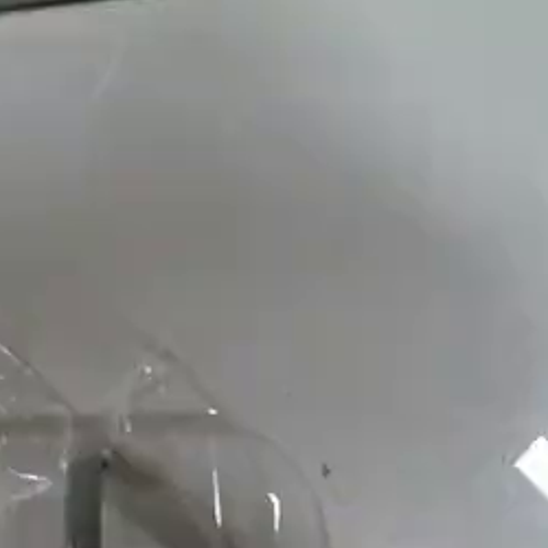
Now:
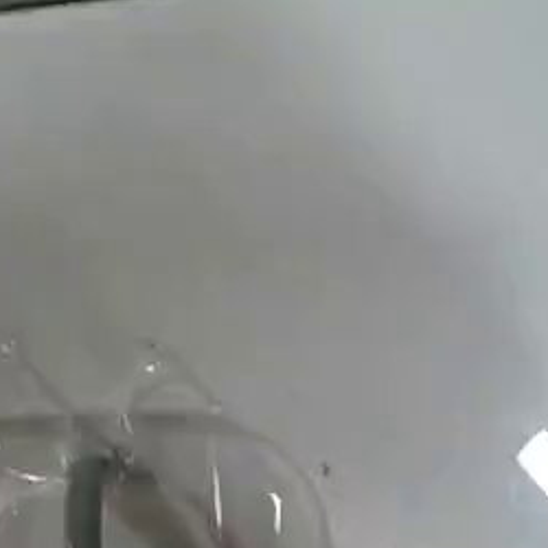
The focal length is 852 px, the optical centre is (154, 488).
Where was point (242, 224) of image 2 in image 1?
[391, 289]
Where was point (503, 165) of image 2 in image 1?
out of view
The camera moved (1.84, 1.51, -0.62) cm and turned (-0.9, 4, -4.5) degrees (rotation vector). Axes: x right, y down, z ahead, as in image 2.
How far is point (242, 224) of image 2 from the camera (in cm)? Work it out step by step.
Match in image 1: (391, 289)
Lens distortion: small
With the camera's turn undone = (391, 289) rotated by (0.9, -4, 4.5) degrees = (344, 295)
Shift in x = 344 - 242 = 102 px
Pixels from centre = 344 - 154 = 190 px
Depth = (focal length * move right - pixels from centre * move ahead) / shift = (852 * 1.84 - 190 * (-0.62)) / 102 = (1567.68 - (-117.8)) / 102 = 1685.48 / 102 = 16.5 cm
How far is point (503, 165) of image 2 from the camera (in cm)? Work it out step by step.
Match in image 1: out of view, so can't triangulate
Depth by eye ≈ 15.5 cm
